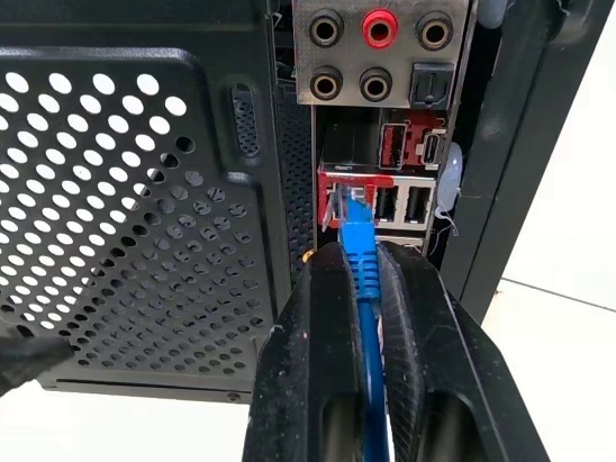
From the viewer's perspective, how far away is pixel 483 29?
9.6 cm

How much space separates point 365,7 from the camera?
3.66 inches

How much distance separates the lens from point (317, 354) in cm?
6.1

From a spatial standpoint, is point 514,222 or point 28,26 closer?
point 28,26

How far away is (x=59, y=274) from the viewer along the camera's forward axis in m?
0.157

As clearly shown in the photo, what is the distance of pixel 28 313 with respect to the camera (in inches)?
6.76

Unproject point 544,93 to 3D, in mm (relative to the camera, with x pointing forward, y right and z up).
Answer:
(101, 55, 32)

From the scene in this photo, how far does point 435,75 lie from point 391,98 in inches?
0.45

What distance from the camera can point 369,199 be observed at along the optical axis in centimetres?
12.8

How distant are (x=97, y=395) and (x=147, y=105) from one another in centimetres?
16.8

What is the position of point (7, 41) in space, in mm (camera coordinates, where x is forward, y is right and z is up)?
(100, -69, 43)

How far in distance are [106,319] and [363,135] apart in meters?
0.123

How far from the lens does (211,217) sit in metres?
0.135

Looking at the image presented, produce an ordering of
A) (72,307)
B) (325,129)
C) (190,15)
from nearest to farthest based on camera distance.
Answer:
(190,15), (325,129), (72,307)

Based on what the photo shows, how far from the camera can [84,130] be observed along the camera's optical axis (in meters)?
0.116

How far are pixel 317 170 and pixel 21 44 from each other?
76mm

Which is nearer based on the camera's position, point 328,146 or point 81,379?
point 328,146

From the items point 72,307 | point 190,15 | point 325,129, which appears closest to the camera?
point 190,15

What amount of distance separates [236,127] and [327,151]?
0.026 m

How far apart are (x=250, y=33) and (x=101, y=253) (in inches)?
3.62

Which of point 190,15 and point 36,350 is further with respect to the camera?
point 36,350

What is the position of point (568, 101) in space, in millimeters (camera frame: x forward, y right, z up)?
(102, 61, 31)

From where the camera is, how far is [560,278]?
25.8cm
